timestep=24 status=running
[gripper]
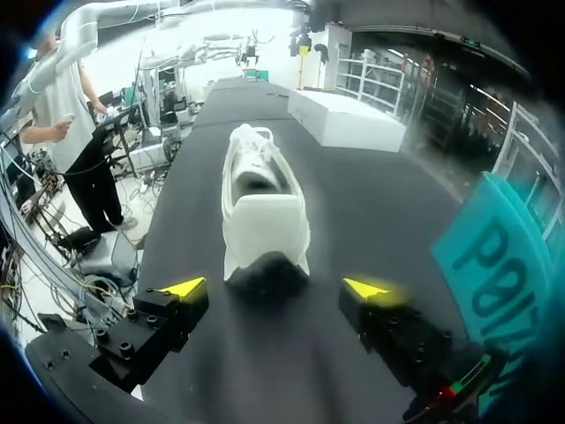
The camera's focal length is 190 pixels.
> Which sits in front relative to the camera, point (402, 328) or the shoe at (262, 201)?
point (402, 328)
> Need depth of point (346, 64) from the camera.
331.0 cm
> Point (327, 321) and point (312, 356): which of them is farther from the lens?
point (327, 321)
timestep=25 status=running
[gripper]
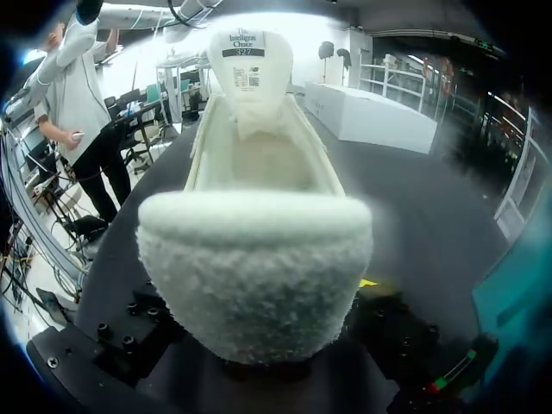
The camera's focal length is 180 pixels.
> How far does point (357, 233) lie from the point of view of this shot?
4.3 cm
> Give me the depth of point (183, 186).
22.4 cm
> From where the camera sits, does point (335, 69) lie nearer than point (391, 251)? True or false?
false
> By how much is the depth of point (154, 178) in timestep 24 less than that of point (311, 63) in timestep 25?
160.6 cm
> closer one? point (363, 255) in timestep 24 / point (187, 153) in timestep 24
point (363, 255) in timestep 24
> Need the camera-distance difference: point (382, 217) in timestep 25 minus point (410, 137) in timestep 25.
-14.3 cm
